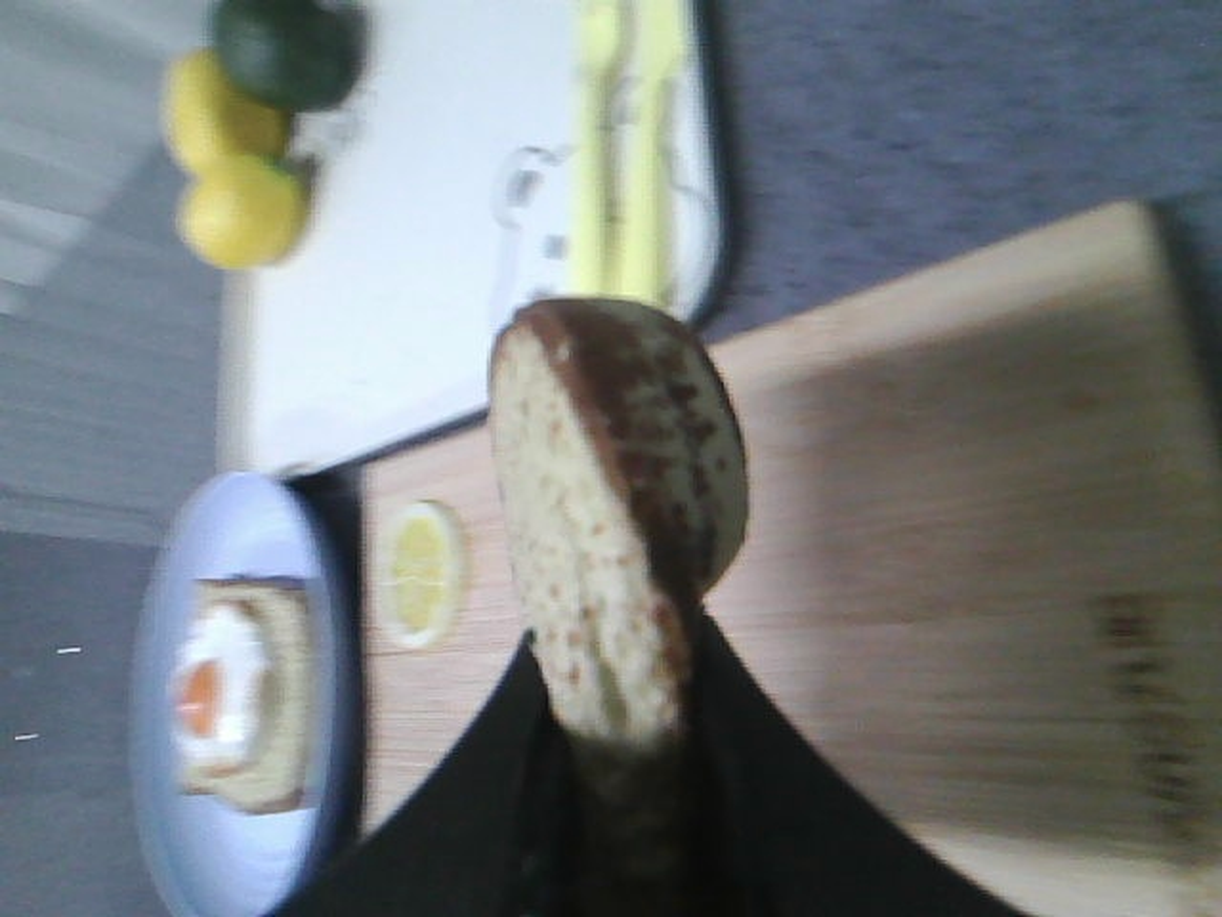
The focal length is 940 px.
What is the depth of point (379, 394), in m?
0.456
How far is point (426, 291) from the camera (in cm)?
44.4
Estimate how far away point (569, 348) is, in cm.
9.8
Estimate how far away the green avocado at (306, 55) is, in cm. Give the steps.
True size: about 7.6 cm
Edge pixels: (218, 55), (361, 55)
Size in pixels = 361 - 218 = 143 px
Depth = focal length * true size / size in pixels = 940 * 7.6 / 143 = 50.0 cm
